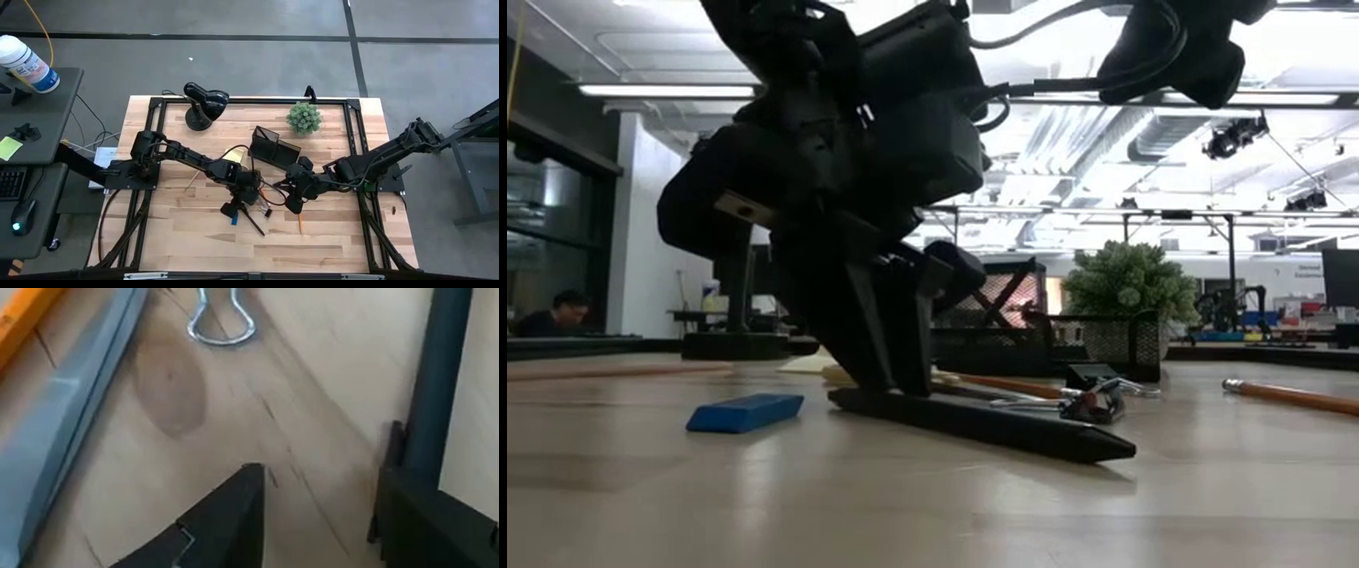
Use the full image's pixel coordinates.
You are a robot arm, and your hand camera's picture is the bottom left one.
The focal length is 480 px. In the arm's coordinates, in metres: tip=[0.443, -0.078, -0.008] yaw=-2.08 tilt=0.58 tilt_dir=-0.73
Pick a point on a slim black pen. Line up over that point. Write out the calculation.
Slim black pen: at (448, 313)
Going straight down, the gripper lands at: (330, 490)
Error right in the picture ≈ 0.029 m
Error up in the picture ≈ 0.043 m
Picture right, in the arm's axes = (cos(yaw), sin(yaw)) = (cos(-2.08), sin(-2.08)) = (-0.487, -0.873)
Picture up, in the arm's axes = (-sin(yaw), cos(yaw)) = (0.873, -0.487)
Move = error right · picture right + error up · picture up = 0.029 · (-0.487, -0.873) + 0.043 · (0.873, -0.487) = (0.023, -0.046) m
New position = tip + move = (0.443, -0.078) + (0.023, -0.046) = (0.466, -0.124) m
Length of the move = √(0.023² + (-0.046)²) = 0.051 m
Lined up before the move (within 0.02 m)? 0.051 ≥ 0.02, so no
